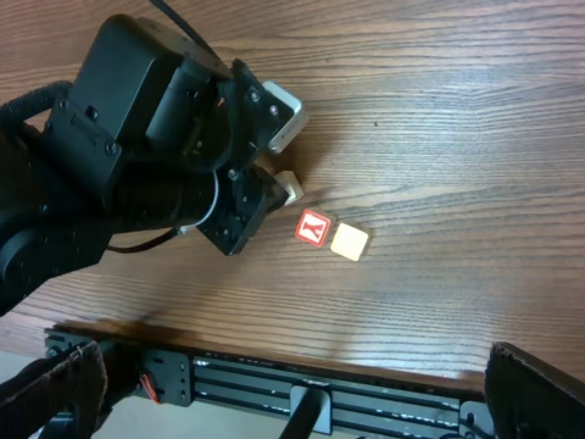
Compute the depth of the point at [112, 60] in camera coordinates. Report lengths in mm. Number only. 187
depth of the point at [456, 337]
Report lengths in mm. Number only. 394
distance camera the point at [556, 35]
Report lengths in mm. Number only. 339
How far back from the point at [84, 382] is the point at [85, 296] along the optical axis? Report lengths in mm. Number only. 471
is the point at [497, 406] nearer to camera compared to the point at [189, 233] yes
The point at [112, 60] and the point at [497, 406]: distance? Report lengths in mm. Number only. 203
